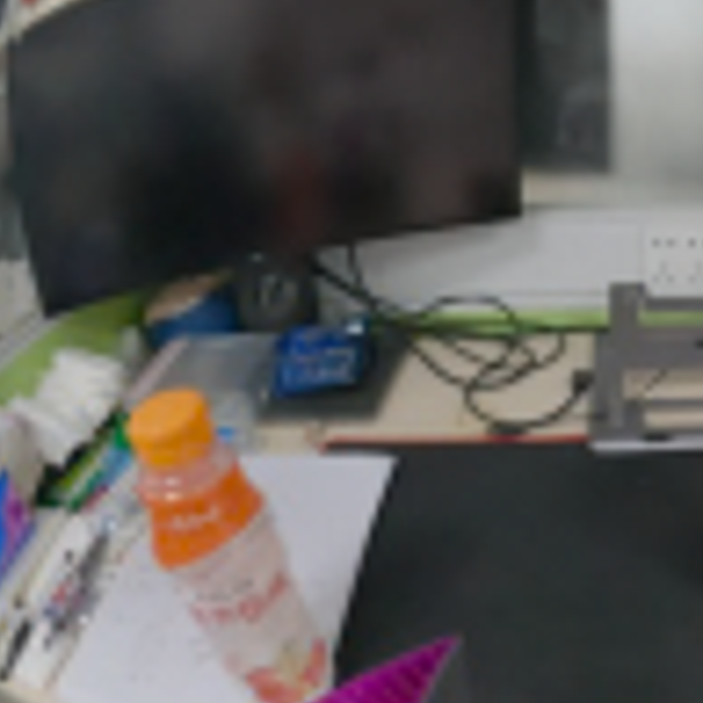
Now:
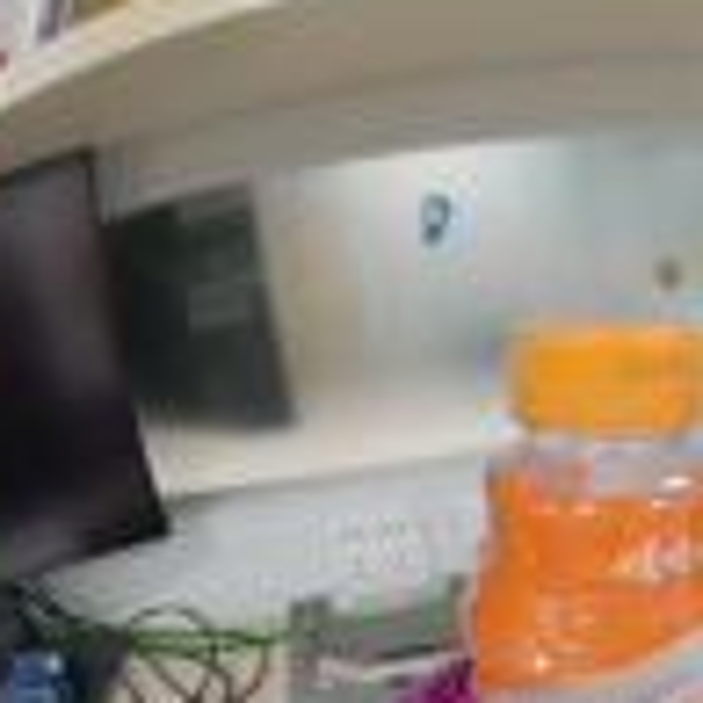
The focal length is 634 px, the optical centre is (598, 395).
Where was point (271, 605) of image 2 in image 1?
[575, 298]
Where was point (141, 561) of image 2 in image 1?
[464, 248]
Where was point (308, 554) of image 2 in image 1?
[621, 257]
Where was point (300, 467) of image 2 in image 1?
[627, 190]
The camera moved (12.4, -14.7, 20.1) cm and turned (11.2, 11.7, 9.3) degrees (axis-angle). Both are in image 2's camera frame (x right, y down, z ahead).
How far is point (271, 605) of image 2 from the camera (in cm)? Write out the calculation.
Match in image 1: (575, 298)
Lens distortion: too large to triangulate
Depth ≈ 51.6 cm
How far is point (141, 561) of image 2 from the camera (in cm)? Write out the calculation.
Match in image 1: (464, 248)
Lens distortion: too large to triangulate
Depth ≈ 47.1 cm
